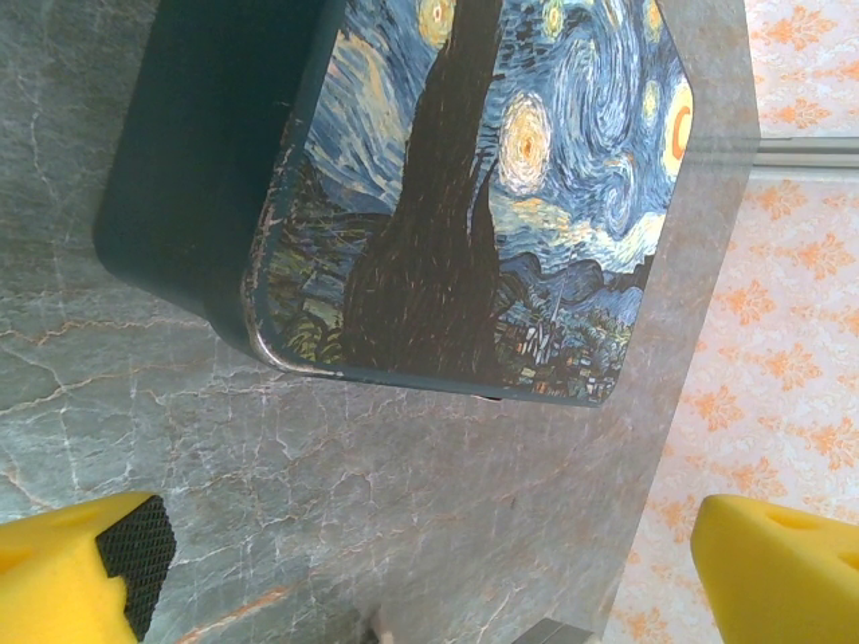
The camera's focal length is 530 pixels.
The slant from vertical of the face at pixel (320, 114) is 89 degrees.
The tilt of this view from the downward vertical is 52 degrees.
